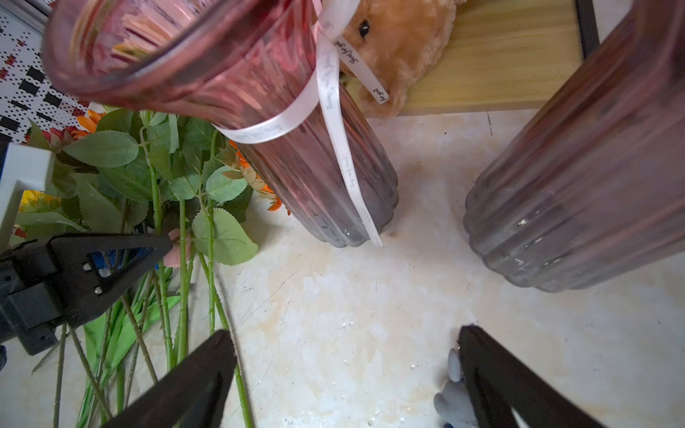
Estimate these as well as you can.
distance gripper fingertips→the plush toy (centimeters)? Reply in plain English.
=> Distance from the claw tips to the plush toy is estimated at 21.8 centimetres.
